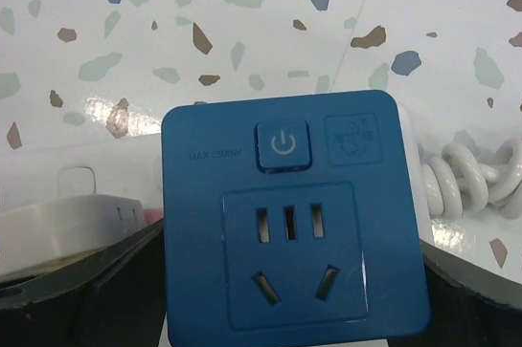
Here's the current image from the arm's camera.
**Question:** distance left right from fingers to the power strip @ (33, 240)? In cm, please. A rough figure will do. Don't use digits.
**Answer:** six centimetres left

**Question:** Is the blue cube plug @ (292, 241) less than 4.5 centimetres from where the fingers end?
**Answer:** no

